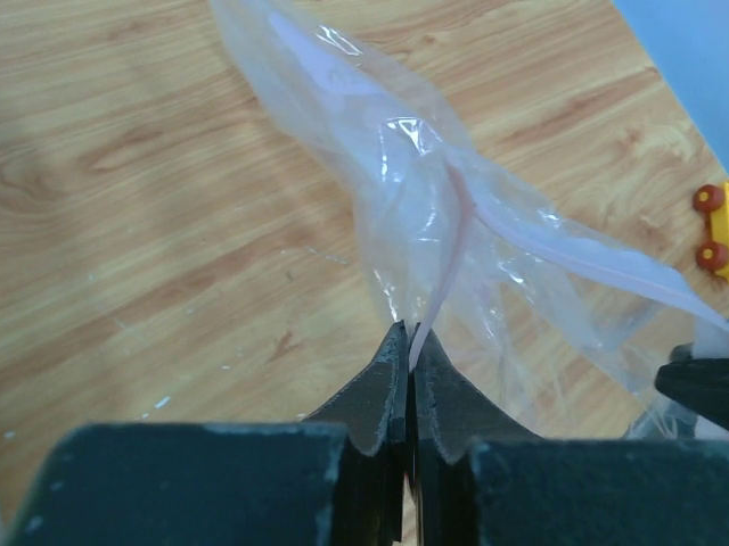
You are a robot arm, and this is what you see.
- Let me know the depth of the surface at <178, 38>. I need it in cm. Tell me briefly.
- Estimated at 35.8 centimetres.
- Which would the camera see as farther away: the surface at <522, 397> or the surface at <149, 280>? Tell me briefly.
- My answer is the surface at <522, 397>.
- Camera distance of the surface at <216, 281>? I need it in cm. Tell me briefly.
- 31.9 centimetres.
